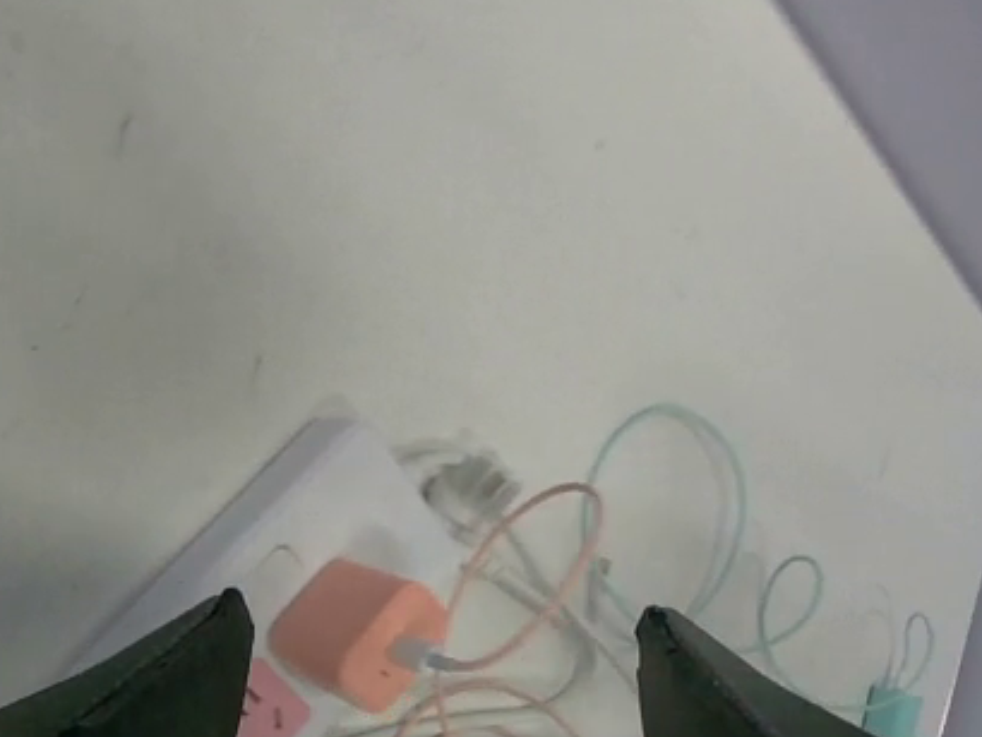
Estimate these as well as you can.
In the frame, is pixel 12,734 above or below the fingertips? below
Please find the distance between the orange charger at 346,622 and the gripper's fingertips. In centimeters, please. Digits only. 15.7
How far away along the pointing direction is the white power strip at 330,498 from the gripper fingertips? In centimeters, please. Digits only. 13.1
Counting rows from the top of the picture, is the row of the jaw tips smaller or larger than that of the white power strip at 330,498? larger
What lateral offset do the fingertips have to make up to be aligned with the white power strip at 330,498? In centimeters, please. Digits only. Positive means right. -4.8
